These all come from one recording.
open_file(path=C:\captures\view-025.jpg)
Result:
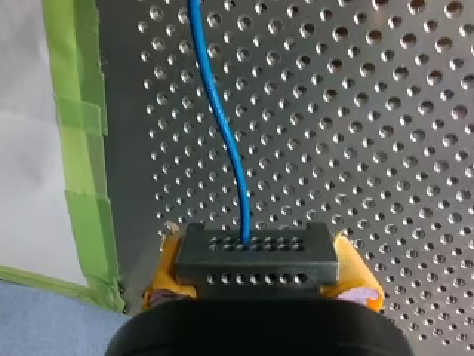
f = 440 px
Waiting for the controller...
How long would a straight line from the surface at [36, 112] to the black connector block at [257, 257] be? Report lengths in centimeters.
31.3 centimetres.

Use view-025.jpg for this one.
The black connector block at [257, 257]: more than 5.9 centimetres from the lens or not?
Yep.

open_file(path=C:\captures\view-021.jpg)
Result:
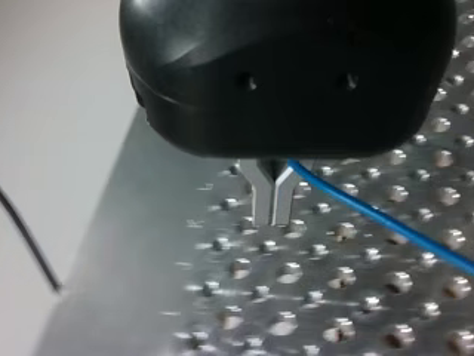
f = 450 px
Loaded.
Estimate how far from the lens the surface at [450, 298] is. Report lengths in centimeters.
16.1 centimetres.

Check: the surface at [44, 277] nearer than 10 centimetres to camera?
Nope.

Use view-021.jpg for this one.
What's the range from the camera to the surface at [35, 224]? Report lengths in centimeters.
20.9 centimetres.

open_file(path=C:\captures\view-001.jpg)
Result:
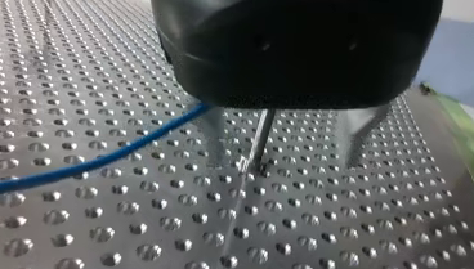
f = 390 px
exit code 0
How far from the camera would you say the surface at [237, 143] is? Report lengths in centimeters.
26.2 centimetres.

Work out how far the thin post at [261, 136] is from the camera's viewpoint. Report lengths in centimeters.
23.0 centimetres.

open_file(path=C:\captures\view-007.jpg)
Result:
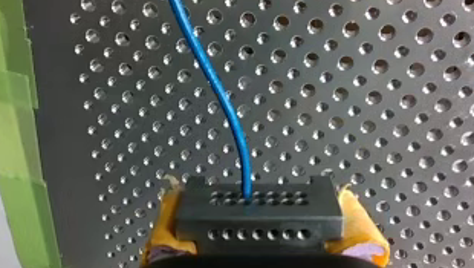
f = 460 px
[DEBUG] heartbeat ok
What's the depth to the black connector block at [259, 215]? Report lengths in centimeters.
11.9 centimetres.

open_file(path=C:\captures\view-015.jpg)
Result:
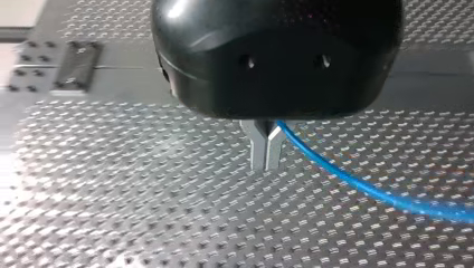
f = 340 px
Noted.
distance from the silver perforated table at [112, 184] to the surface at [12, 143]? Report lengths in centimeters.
15.8 centimetres.

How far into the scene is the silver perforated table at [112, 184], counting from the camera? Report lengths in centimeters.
41.8 centimetres.

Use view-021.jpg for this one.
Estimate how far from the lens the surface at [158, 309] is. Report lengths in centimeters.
17.5 centimetres.

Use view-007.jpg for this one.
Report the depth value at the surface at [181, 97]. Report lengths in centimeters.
30.8 centimetres.

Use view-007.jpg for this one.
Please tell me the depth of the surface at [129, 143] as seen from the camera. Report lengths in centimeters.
33.6 centimetres.

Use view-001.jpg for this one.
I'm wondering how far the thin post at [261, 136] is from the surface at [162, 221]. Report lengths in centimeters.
8.4 centimetres.

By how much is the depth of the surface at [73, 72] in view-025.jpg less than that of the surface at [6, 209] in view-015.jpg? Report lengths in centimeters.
6.6 centimetres.

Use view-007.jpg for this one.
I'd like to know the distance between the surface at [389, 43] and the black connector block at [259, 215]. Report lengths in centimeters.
18.1 centimetres.

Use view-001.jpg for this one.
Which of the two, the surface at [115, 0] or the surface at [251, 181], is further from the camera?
The surface at [115, 0].

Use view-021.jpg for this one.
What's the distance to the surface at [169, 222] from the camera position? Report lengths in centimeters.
19.9 centimetres.

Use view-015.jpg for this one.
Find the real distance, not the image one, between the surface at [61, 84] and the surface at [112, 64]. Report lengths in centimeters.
7.7 centimetres.

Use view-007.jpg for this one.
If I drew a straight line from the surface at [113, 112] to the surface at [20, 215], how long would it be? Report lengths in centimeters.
14.6 centimetres.

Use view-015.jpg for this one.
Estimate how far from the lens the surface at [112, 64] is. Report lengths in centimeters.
51.8 centimetres.

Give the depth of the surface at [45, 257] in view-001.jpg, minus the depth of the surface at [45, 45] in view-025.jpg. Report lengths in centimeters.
-19.6 centimetres.

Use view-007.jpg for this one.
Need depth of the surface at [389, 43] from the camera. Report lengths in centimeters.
26.3 centimetres.

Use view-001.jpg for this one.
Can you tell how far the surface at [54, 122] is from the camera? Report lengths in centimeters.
23.1 centimetres.

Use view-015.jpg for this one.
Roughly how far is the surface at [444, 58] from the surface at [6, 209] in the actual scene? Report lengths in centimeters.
62.7 centimetres.

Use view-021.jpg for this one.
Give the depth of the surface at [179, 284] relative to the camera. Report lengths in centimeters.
18.0 centimetres.

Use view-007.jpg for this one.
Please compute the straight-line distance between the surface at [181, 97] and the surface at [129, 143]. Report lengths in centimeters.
5.9 centimetres.

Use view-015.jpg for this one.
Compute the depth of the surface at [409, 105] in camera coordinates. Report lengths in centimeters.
46.6 centimetres.

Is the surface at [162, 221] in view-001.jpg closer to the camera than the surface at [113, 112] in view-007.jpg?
Yep.

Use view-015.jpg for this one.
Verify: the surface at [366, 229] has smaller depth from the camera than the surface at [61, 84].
Yep.

